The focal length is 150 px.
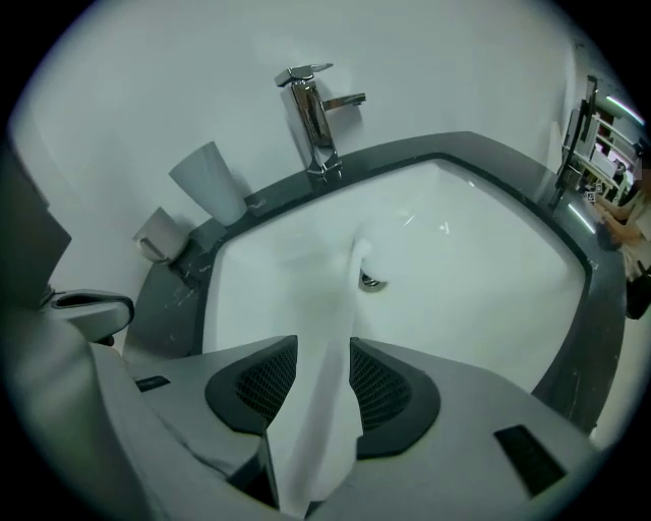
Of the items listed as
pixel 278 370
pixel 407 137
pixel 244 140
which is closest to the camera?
pixel 278 370

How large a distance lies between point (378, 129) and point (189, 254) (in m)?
0.484

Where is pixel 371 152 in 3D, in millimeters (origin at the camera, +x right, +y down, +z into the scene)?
(100, -234, 284)

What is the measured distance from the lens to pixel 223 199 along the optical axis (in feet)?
0.720

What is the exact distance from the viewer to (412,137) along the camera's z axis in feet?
0.982

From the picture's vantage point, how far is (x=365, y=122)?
0.844 ft

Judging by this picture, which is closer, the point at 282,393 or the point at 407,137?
the point at 282,393

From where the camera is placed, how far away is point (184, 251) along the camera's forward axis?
0.264 metres

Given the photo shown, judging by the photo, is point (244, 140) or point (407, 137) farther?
point (407, 137)

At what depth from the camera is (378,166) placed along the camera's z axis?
244mm

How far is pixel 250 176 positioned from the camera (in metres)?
0.275

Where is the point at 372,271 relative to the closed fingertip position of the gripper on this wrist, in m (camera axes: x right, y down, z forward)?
(0.096, -0.034, 0.173)

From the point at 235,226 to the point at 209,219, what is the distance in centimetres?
12.9

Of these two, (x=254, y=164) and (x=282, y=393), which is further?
(x=254, y=164)

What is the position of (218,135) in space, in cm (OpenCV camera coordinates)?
(-18.8, -22.0, 19.3)

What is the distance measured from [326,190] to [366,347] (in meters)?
0.230

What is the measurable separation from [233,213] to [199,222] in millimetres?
139

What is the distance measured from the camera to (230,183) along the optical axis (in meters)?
0.220

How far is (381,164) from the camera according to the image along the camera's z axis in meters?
0.247

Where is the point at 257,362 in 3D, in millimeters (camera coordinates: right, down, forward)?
(-32, 48, 61)

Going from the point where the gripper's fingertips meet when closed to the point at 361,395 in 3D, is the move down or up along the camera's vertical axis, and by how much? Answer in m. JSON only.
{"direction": "down", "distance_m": 0.036}

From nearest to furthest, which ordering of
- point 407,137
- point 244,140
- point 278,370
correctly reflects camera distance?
point 278,370, point 244,140, point 407,137

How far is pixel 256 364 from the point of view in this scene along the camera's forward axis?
6.0 centimetres

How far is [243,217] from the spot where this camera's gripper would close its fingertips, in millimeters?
247

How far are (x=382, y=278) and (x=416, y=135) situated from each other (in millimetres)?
382

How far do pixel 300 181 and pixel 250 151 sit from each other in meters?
0.114

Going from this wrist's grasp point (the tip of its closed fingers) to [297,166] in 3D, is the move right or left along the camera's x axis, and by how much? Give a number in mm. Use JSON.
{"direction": "left", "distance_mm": 51}
